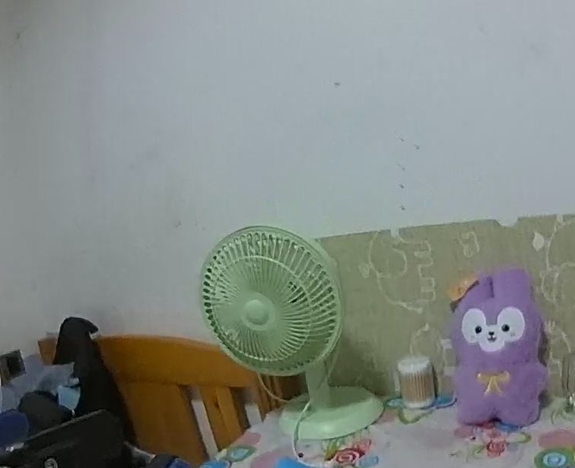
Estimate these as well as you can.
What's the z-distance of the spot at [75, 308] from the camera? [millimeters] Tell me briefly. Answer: I'd say 1251mm.
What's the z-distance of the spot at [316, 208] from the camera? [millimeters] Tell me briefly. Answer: I'd say 808mm.
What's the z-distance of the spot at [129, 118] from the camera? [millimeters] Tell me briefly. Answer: I'd say 1047mm.
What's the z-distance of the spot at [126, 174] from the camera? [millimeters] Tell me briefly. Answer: I'd say 1064mm.
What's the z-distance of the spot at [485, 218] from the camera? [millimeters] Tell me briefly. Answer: I'd say 657mm.
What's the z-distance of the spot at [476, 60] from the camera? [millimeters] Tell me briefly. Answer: I'd say 639mm.
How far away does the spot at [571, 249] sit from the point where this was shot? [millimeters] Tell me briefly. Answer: I'd estimate 588mm.
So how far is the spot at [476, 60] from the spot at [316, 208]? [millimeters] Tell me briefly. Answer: Roughly 364mm in a straight line.
